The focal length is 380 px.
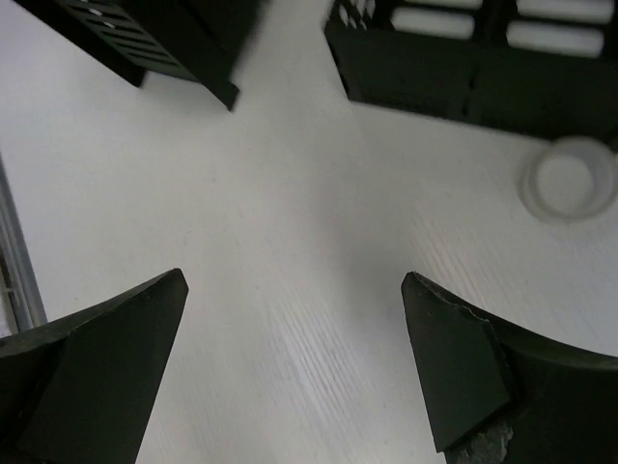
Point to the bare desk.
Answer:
(291, 174)

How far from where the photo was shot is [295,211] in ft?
0.952

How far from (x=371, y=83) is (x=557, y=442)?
23.3 centimetres

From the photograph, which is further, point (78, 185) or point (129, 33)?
point (78, 185)

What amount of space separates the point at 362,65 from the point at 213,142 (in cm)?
14.4

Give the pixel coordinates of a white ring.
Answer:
[570,178]

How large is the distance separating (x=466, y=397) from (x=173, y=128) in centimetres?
31.6

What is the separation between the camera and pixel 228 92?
0.302 m

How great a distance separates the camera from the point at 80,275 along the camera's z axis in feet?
1.106

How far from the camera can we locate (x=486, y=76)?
0.664 feet

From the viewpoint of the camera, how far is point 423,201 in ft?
0.872

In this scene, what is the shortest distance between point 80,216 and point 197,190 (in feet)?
0.401

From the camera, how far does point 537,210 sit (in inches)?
9.65

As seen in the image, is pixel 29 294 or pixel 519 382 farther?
pixel 29 294

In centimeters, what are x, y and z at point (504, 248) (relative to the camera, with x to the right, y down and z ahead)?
(12.9, 0.7, 24.8)

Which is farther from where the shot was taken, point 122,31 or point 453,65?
point 122,31

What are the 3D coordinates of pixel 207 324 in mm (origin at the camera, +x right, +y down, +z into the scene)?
(-81, 68, 298)

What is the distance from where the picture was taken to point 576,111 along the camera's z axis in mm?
207

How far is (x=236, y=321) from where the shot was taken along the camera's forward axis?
29.2 centimetres
